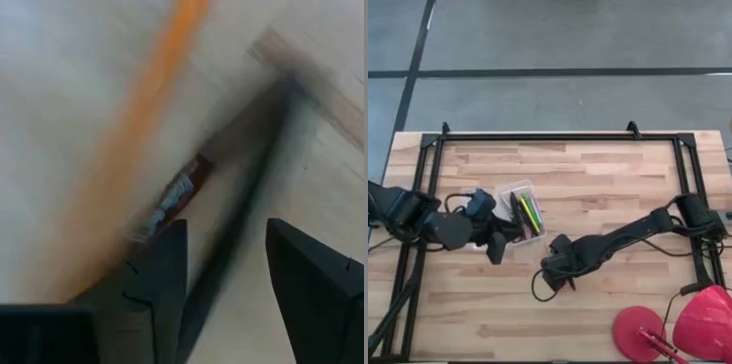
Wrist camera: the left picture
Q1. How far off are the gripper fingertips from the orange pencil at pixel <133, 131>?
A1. 49 mm

